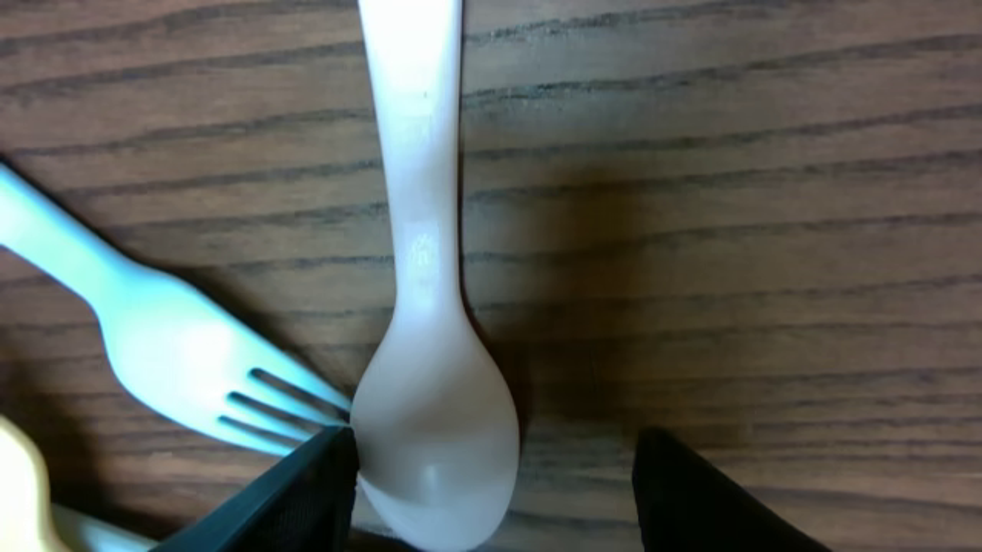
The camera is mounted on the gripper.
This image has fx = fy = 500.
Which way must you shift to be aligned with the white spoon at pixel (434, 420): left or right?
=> I'm going with left.
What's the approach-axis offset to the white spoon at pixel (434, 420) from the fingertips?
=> 0.5 cm forward.
